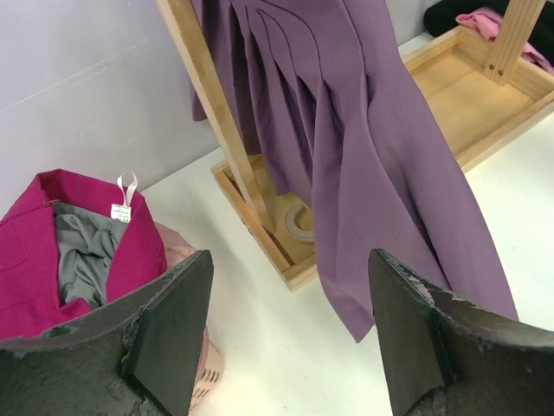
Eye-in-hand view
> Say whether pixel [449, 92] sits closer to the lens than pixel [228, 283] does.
No
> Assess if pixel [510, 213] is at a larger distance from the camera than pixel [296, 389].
Yes
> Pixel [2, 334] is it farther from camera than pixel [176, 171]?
No
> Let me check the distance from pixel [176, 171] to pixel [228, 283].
0.251 m
